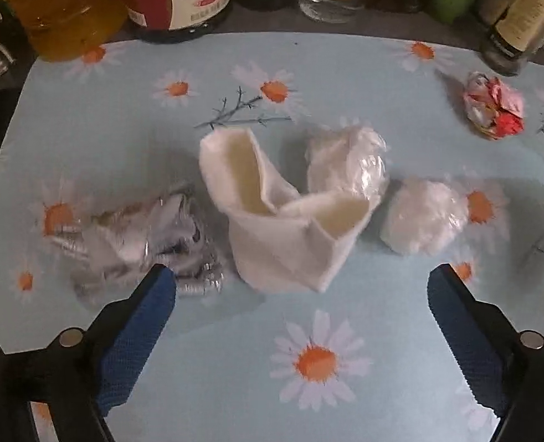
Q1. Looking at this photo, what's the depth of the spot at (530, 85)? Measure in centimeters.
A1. 26.4 cm.

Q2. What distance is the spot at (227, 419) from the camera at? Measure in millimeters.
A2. 180 mm.

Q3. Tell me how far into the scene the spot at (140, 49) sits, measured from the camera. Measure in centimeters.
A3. 25.8 cm.

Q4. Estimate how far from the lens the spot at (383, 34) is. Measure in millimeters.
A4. 271 mm.

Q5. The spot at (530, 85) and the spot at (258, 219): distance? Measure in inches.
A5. 13.2 in.

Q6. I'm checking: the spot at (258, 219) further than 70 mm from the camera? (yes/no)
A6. Yes.

